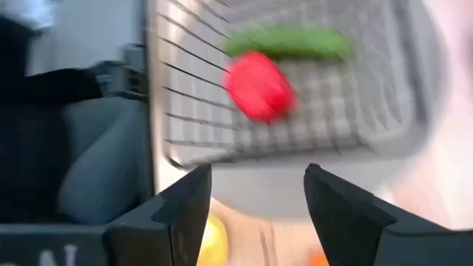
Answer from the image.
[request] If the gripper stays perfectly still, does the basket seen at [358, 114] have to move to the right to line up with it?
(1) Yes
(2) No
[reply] 2
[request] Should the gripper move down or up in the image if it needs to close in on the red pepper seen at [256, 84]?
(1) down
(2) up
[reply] 2
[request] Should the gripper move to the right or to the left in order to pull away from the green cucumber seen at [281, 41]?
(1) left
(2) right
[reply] 1
